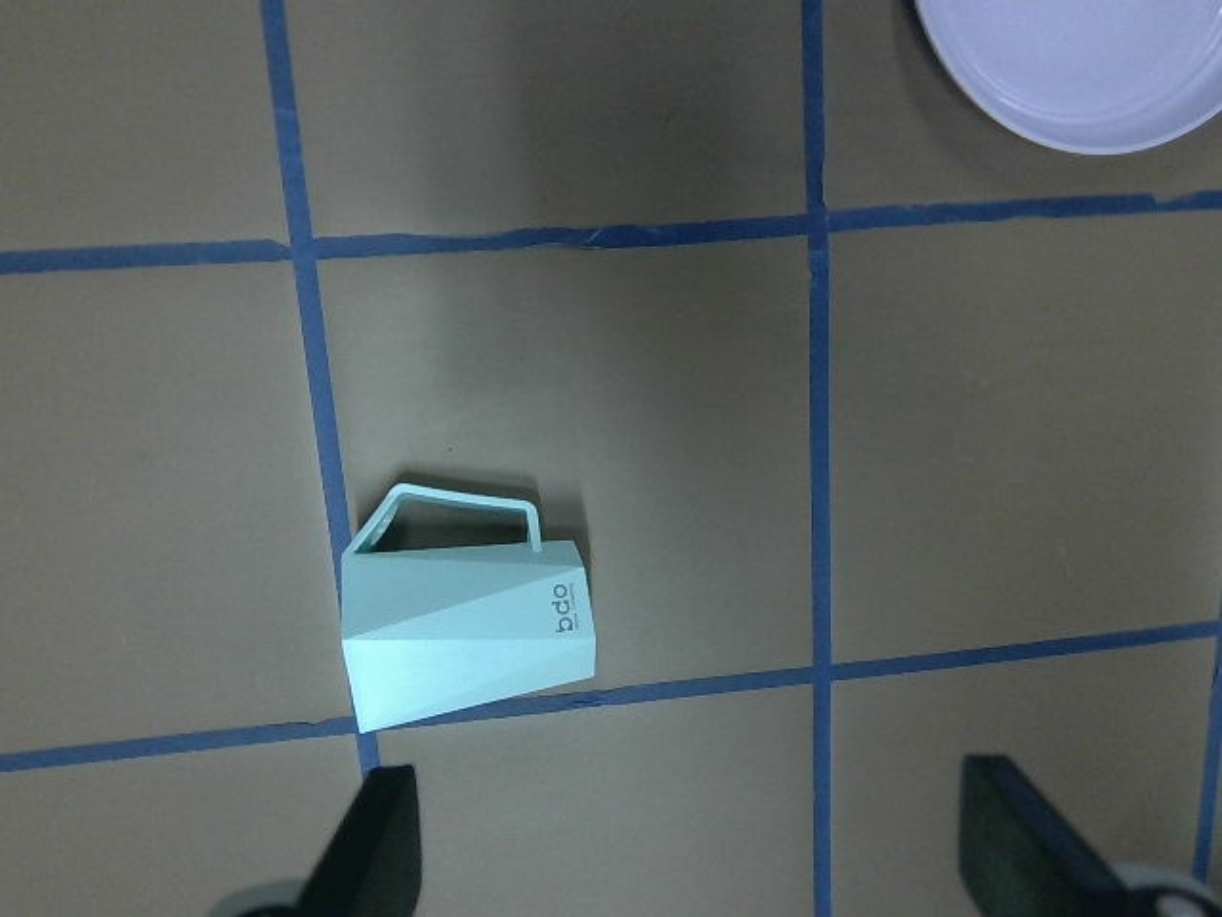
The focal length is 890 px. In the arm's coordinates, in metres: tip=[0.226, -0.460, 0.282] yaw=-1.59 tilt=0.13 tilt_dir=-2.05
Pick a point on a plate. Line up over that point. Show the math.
Plate: at (1100, 77)
Where the gripper would land: (575, 480)
Error right in the picture ≈ 0.258 m
Error up in the picture ≈ 0.188 m
Picture right, in the arm's axes = (cos(yaw), sin(yaw)) = (cos(-1.59), sin(-1.59)) = (-0.019, -1.000)
Picture up, in the arm's axes = (-sin(yaw), cos(yaw)) = (1.000, -0.019)
Move = error right × picture right + error up × picture up = 0.258 × (-0.019, -1.000) + 0.188 × (1.000, -0.019) = (0.183, -0.262) m
New position = tip + move = (0.226, -0.460) + (0.183, -0.262) = (0.409, -0.722) m
Length of the move = √(0.183² + (-0.262)²) = 0.320 m
Lined up before the move (within 0.02 m)? 0.320 ≥ 0.02, so no
